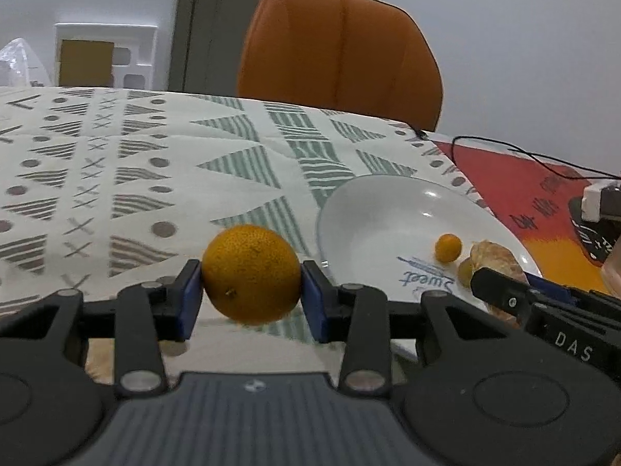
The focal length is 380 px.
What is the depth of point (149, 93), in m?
0.484
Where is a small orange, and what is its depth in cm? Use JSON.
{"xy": [447, 246], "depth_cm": 29.3}
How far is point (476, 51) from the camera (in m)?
1.017
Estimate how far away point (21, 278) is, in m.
0.216
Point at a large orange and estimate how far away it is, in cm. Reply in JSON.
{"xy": [250, 270], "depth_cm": 12.9}
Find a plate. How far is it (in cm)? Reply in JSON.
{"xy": [379, 225], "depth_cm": 31.8}
